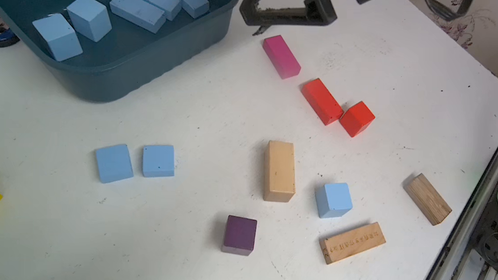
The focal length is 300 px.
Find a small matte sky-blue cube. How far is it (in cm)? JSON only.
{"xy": [332, 195], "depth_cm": 33.7}
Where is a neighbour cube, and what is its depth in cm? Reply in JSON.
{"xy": [240, 230], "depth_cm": 29.4}
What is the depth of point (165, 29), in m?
0.402
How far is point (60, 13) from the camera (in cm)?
36.5
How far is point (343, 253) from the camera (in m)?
0.329
